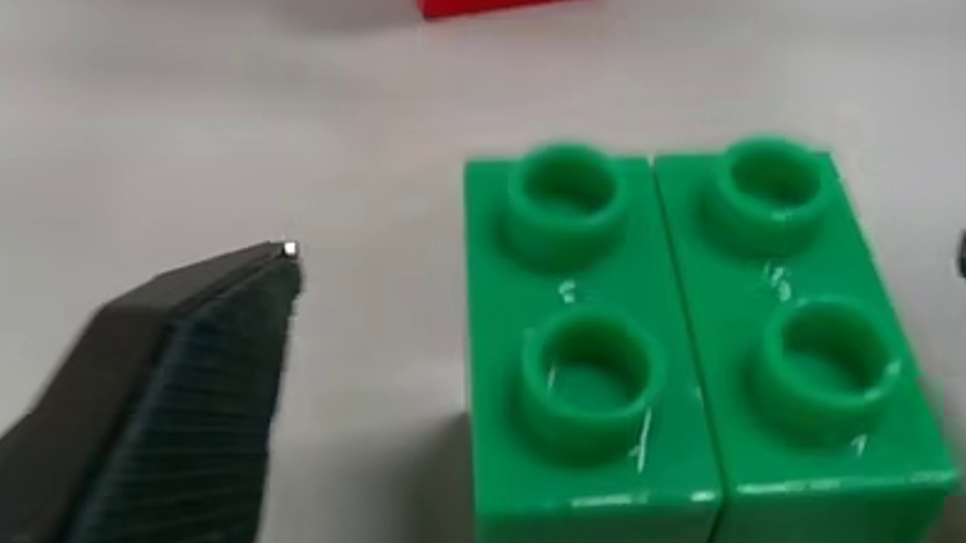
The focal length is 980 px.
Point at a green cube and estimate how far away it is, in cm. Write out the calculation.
Position in the image: (600, 489)
Endpoints: (472, 386), (697, 382)
Size in the image = sqrt((697 - 472)^2 + (386 - 382)^2) = 225 px
True size ≈ 1.7 cm
Depth = focal length * true size / size in the image = 980 * 1.7 / 225 = 7.4 cm
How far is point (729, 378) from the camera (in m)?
0.072
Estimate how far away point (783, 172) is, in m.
0.085
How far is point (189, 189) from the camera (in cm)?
12.6
